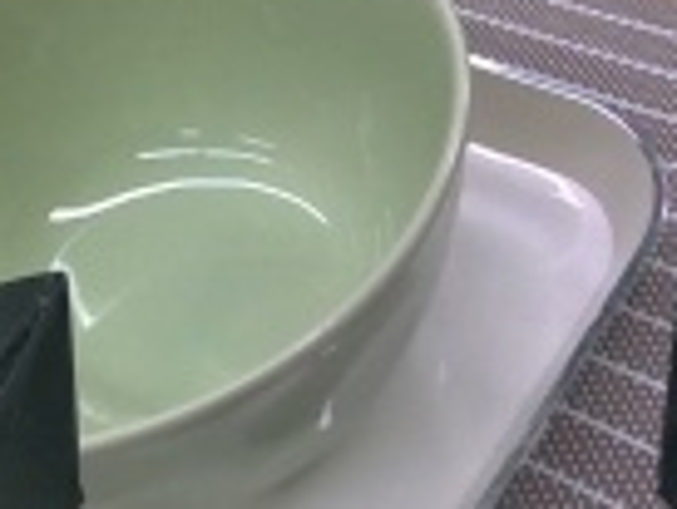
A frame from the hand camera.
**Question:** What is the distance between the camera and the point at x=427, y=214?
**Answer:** 5.7 in

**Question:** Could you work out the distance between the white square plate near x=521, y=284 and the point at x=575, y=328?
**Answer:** 0.6 in

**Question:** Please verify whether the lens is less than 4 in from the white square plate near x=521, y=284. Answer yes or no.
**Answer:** no

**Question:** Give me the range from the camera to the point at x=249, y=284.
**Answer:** 8.7 in

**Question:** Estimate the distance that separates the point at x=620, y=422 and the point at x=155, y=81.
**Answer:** 4.4 in

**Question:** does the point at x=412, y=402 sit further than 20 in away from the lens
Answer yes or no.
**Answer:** no

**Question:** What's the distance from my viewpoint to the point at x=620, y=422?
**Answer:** 7.8 in

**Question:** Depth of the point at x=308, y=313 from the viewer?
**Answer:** 8.6 in

